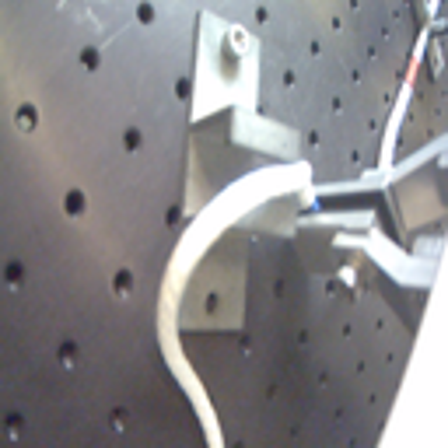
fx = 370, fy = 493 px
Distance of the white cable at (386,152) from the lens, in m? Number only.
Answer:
0.194
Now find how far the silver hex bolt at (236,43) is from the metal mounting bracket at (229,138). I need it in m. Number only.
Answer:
0.045
